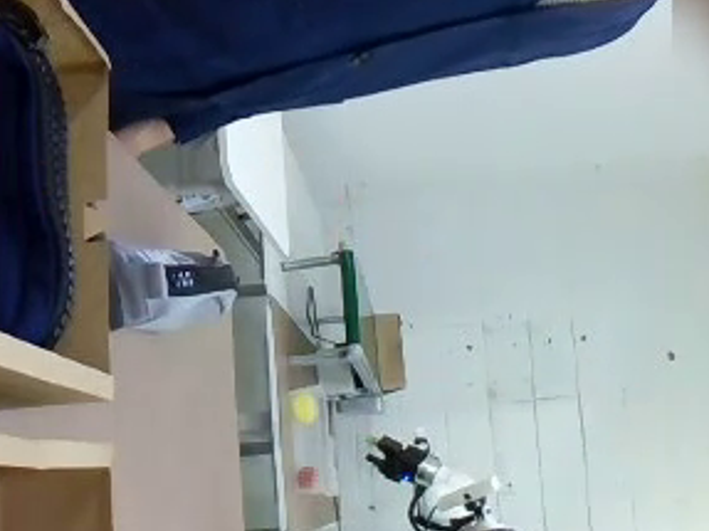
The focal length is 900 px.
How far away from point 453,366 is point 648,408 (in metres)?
0.817

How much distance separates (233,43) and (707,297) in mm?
3204

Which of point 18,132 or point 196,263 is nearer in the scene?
point 18,132

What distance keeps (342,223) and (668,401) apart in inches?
60.74

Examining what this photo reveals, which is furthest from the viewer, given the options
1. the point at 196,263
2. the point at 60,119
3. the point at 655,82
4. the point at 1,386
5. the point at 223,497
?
the point at 655,82

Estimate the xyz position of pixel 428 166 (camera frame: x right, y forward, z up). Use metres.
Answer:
(0.303, 3.672, 0.410)

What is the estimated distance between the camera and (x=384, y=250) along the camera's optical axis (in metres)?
3.756

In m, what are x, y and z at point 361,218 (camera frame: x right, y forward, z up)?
(0.032, 3.800, 0.201)

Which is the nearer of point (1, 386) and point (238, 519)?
point (1, 386)

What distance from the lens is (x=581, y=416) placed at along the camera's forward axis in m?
3.490

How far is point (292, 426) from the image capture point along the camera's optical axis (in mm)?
2078

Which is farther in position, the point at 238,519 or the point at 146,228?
the point at 238,519

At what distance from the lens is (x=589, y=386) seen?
351.6 centimetres

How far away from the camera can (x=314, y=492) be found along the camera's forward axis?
2211 millimetres

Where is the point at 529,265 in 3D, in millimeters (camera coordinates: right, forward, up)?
(724, 3668, 9)

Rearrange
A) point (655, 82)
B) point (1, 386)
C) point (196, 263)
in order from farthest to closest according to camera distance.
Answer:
point (655, 82), point (196, 263), point (1, 386)

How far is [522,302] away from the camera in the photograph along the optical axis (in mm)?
3634

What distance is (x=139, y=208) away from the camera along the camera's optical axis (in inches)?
35.44

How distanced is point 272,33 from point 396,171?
294.9cm

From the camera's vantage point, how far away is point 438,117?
3.317m

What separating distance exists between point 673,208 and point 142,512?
3287 mm

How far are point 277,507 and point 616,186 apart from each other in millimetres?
2325

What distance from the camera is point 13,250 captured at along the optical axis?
0.484 meters
